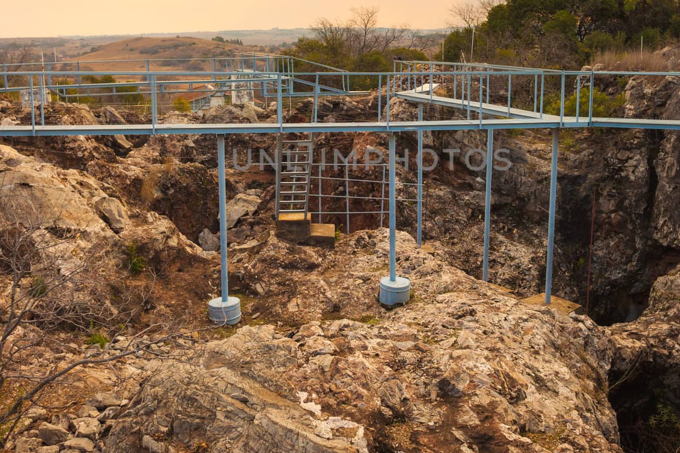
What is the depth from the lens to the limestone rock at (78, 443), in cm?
663.7
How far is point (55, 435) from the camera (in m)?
6.70
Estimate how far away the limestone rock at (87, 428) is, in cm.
694.9
